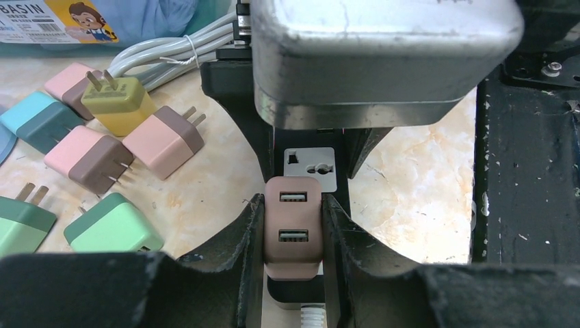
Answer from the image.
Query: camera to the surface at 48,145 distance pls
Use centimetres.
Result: That's 24.5 centimetres.
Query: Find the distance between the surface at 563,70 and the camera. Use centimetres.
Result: I'd say 25.2 centimetres.
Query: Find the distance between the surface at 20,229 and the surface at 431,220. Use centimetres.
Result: Looks like 27.5 centimetres.
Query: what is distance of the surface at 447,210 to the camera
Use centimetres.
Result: I'd say 20.4 centimetres.
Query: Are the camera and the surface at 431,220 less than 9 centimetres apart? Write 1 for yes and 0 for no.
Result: 0
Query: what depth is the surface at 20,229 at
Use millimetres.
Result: Close to 193 millimetres.
